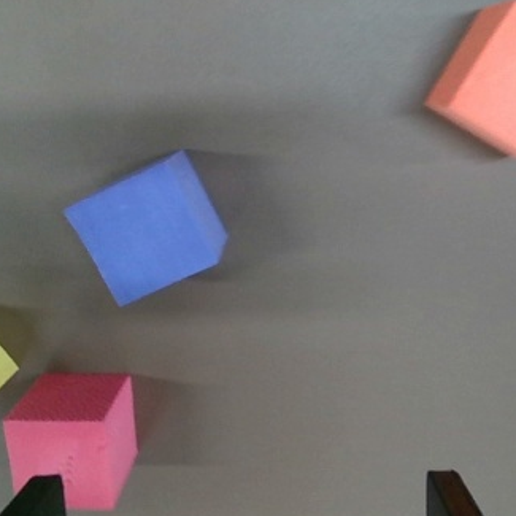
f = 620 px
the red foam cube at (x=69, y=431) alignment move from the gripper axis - left by 11.5 centimetres, down by 6.3 centimetres
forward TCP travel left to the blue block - 16.5 centimetres
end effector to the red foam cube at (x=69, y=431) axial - 18.9 centimetres
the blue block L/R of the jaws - left
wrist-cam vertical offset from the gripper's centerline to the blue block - up by 5.7 centimetres
